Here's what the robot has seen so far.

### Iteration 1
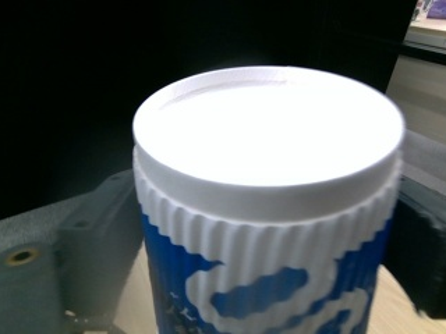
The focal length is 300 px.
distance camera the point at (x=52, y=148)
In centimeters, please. 118.6 cm
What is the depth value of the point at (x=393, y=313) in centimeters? 40.0 cm

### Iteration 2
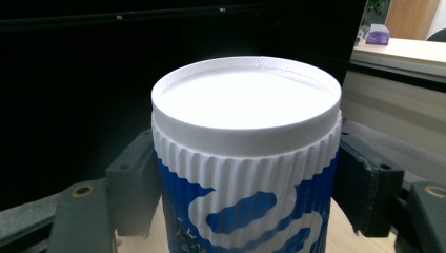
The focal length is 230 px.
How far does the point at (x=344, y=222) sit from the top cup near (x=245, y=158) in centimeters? 52.2 cm

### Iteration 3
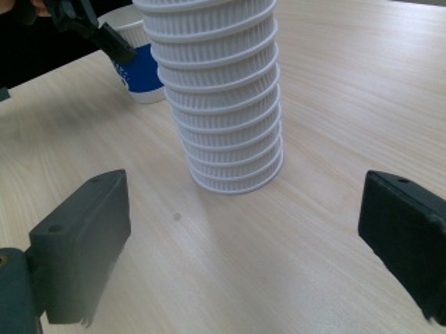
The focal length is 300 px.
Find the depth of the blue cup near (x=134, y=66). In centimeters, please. 31.7 cm
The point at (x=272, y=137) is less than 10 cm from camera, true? No
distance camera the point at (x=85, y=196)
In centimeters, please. 7.9 cm
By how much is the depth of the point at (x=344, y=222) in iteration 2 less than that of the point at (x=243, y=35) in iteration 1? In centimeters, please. 77.6 cm
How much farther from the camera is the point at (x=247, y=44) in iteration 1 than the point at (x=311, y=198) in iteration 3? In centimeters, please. 105.4 cm
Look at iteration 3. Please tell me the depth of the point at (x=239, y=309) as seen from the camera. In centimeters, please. 16.9 cm
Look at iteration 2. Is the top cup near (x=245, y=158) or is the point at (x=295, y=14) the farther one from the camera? The point at (x=295, y=14)
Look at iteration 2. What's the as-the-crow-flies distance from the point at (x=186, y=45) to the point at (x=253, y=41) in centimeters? 41.7 cm
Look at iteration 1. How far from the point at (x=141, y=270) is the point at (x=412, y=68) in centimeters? 158.8 cm
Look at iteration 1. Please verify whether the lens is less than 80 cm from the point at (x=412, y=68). No
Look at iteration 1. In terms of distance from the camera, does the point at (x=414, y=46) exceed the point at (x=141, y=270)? Yes
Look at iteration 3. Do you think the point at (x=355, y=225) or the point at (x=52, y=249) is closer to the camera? The point at (x=52, y=249)
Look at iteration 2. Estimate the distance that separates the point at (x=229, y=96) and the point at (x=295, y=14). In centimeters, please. 146.7 cm
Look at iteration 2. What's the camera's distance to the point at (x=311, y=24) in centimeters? 131.3 cm
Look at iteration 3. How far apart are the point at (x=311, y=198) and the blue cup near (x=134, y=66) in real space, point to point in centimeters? 22.6 cm
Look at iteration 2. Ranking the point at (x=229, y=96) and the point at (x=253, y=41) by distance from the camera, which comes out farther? The point at (x=253, y=41)
